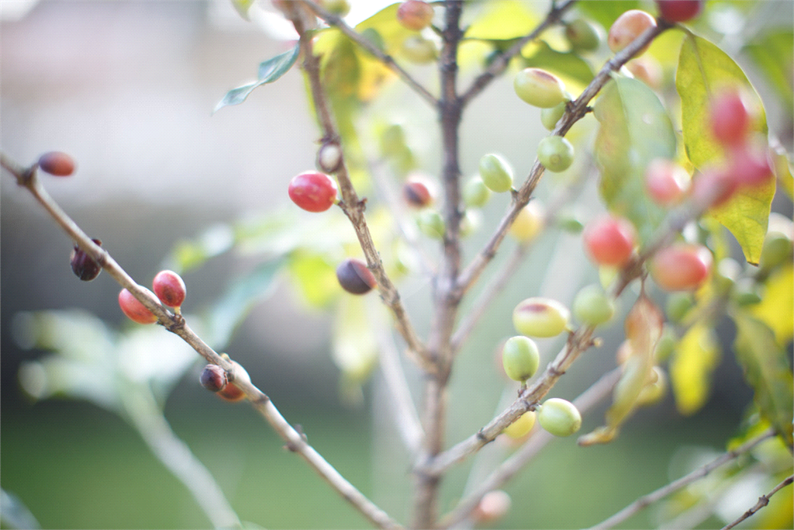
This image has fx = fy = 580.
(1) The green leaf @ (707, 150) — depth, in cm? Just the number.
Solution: 17.6
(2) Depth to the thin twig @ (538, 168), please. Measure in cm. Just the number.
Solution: 18.1
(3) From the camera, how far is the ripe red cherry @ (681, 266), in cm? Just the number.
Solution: 12.8
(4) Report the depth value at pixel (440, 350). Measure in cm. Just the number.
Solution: 25.5
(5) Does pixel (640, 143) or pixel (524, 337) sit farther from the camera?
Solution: pixel (524, 337)
